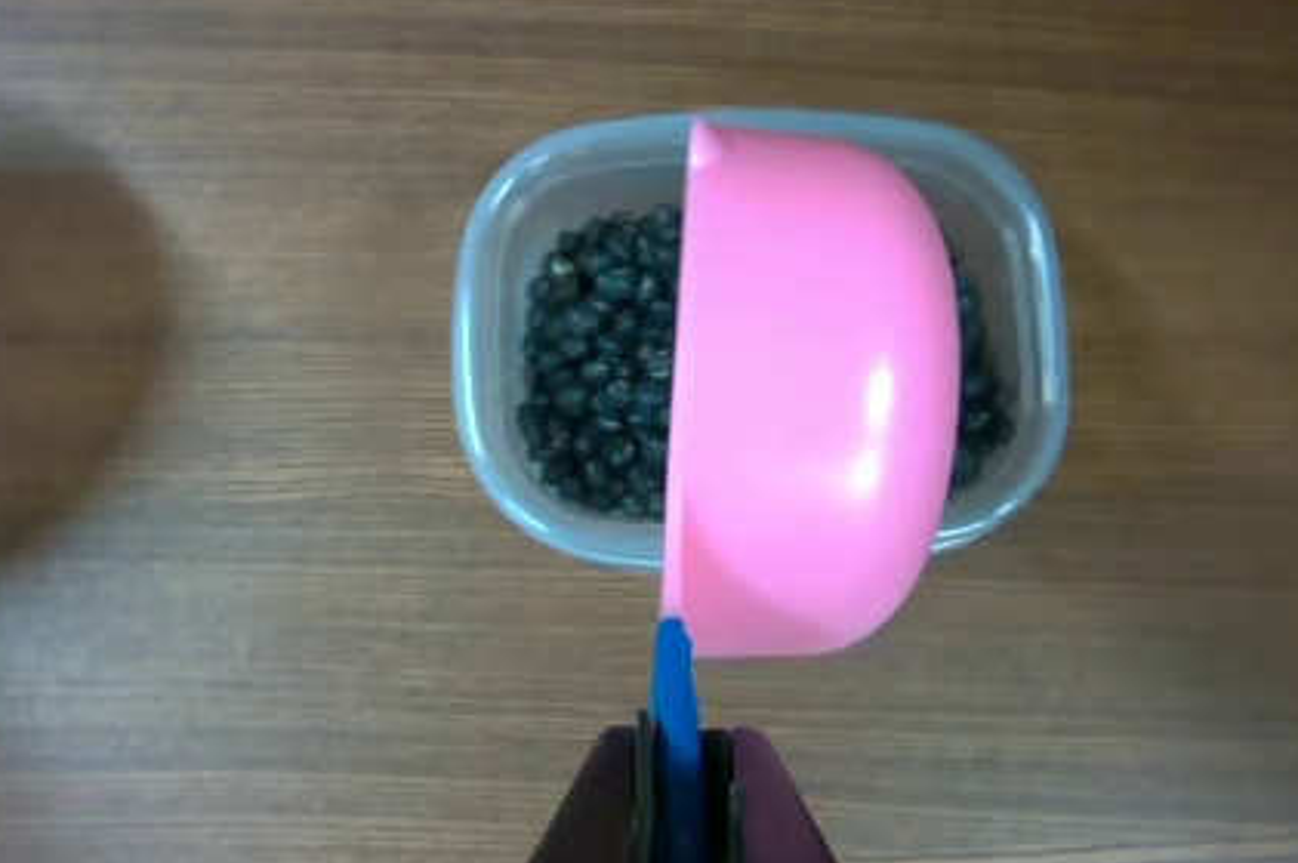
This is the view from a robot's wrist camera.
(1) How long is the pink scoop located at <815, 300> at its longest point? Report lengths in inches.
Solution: Around 2.3 inches, longest side.
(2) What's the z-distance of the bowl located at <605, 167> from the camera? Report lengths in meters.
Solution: 0.272 meters, roughly.
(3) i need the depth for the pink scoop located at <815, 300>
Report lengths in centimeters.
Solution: The depth is 10.7 centimeters.
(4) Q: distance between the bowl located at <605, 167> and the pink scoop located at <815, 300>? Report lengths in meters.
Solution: Roughly 0.178 meters in a straight line.
